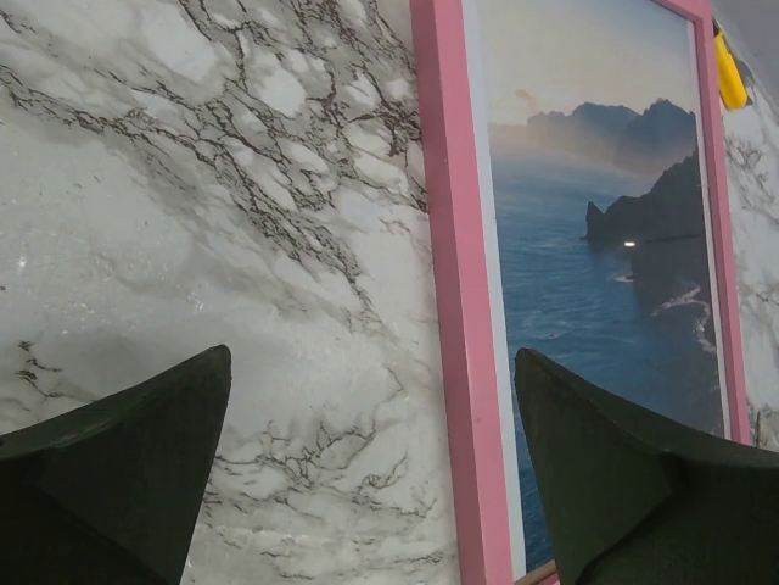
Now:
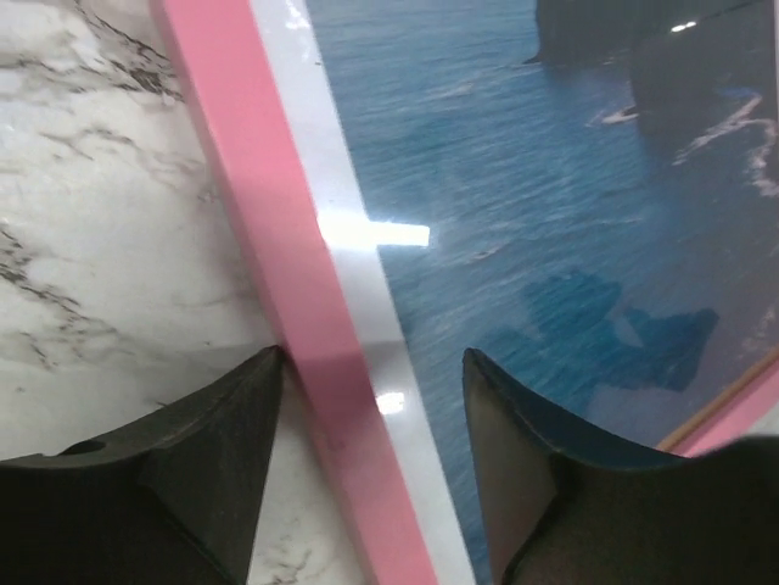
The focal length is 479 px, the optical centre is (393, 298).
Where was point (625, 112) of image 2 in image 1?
[626, 277]
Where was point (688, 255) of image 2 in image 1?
[660, 374]
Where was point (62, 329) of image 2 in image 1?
[361, 313]
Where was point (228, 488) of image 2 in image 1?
on the gripper
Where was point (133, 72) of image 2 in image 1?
[417, 200]
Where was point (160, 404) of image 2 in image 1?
[388, 368]
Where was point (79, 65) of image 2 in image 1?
[399, 193]
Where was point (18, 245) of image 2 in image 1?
[357, 266]
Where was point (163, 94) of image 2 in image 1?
[426, 213]
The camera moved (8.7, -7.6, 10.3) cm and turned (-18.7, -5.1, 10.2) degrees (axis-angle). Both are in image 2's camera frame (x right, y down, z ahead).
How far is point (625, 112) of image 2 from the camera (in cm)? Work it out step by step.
Same point in image 1: (626, 277)
Lens distortion: small
Without the rotation = (626, 277) rotated by (18.7, 5.1, -10.2) degrees = (682, 54)
Parallax in y = 54 − 112 = -58 px
Pixels from centre = 54 − 298 = -244 px
Depth = (focal length × move down − pixels from centre × move ahead) ÷ parallax = (479 × (-7.6) − (-244) × 10.3) ÷ (-58) = (-3640.4 − (-2513.2)) ÷ (-58) = -1127.2 ÷ (-58) = 19.4 cm
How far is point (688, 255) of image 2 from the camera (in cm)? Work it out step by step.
Same point in image 1: (660, 374)
Lens distortion: small
Without the rotation = (660, 374) rotated by (18.7, 5.1, -10.2) degrees = (720, 160)
Parallax in y = 160 − 255 = -95 px
Pixels from centre = 160 − 298 = -138 px
Depth = (focal length × move down − pixels from centre × move ahead) ÷ parallax = (479 × (-7.6) − (-138) × 10.3) ÷ (-95) = (-3640.4 − (-1421.4)) ÷ (-95) = -2219 ÷ (-95) = 23.4 cm
